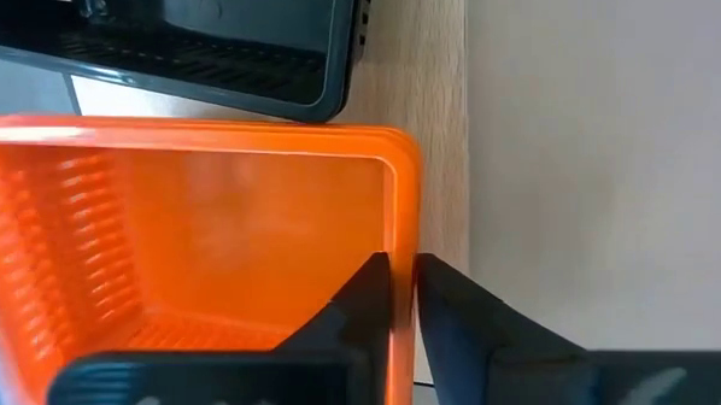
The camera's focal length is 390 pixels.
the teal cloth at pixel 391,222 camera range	not found
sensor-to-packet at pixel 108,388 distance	packet not visible
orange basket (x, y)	198,235
